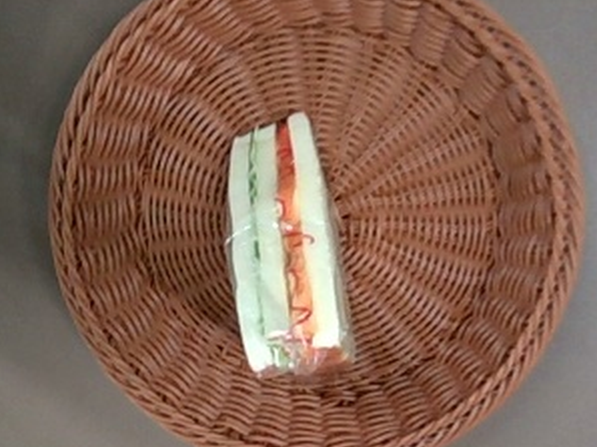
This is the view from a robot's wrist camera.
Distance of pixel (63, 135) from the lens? 17.2 inches.
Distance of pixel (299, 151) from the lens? 16.8 inches.
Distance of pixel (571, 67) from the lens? 18.0 inches.
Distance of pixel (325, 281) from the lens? 14.9 inches.
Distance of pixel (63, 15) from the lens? 19.1 inches.
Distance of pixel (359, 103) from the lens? 17.9 inches.
